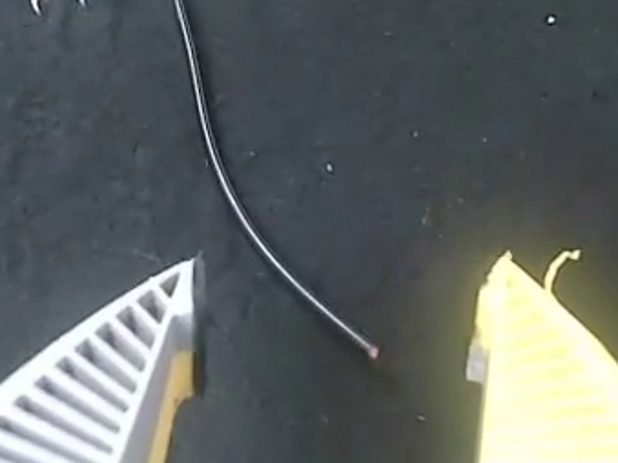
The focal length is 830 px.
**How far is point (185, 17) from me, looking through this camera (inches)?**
8.5 inches

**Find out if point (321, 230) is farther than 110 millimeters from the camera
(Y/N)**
Y

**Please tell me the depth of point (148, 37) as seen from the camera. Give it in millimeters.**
216 millimeters

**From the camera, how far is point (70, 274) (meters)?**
0.187 meters

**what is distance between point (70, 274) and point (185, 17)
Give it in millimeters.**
76 millimeters

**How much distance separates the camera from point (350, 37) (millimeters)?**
221 millimeters

